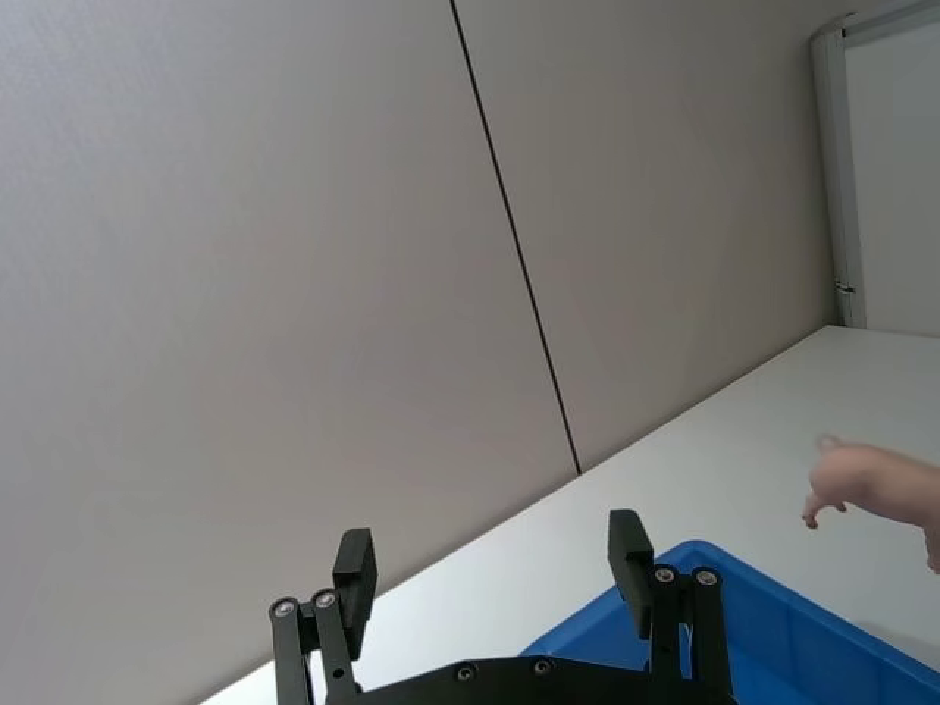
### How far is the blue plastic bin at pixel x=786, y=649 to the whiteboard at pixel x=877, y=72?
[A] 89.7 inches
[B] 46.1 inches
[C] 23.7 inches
[C] 23.7 inches

